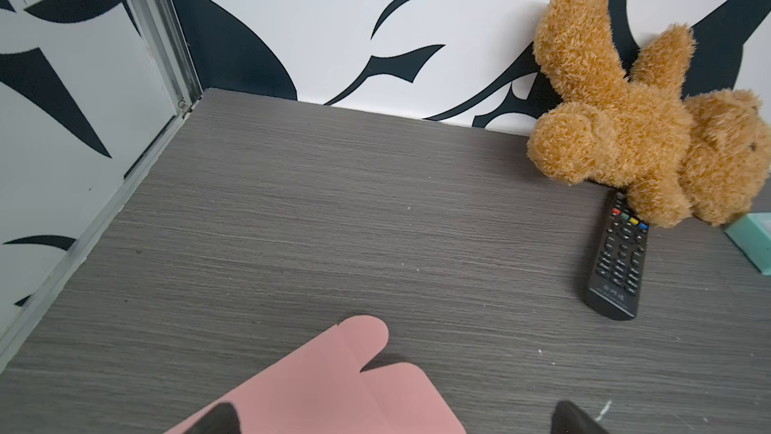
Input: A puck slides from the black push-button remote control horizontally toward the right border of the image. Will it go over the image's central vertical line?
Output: no
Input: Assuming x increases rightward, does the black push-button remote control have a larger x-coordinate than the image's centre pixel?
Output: yes
